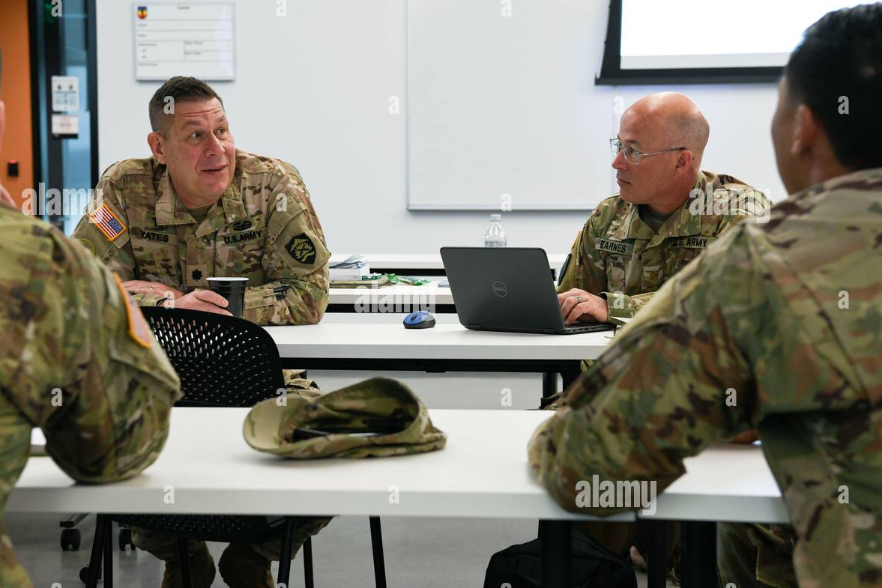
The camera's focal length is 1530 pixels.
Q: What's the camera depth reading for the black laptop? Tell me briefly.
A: I'd estimate 9.8 feet.
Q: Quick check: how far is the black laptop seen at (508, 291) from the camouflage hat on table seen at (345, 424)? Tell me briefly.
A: roughly 3.0 feet
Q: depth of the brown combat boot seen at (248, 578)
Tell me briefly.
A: The brown combat boot seen at (248, 578) sits about 9.3 feet away.
